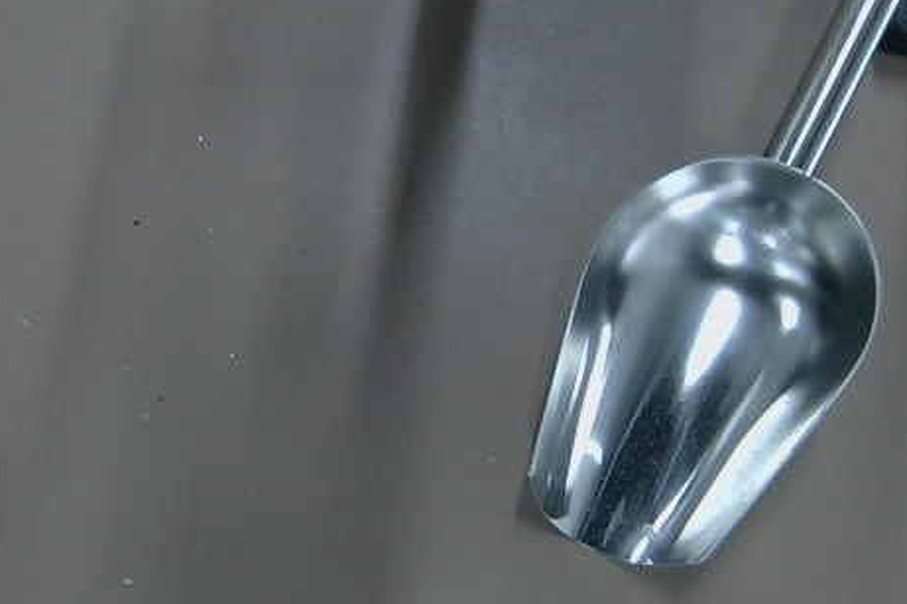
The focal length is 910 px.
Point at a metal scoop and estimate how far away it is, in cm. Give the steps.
Location: (705, 361)
Opposite edges: (664, 177), (875, 321)
Span in pixels = √((875 - 664)² + (321 - 177)²) = 255 px
Real span ≈ 8.6 cm
Distance = focal length · real span / span in pixels = 910 · 8.6 / 255 = 30.7 cm
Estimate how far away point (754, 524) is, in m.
0.340
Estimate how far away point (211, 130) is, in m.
0.373
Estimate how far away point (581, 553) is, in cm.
34.3
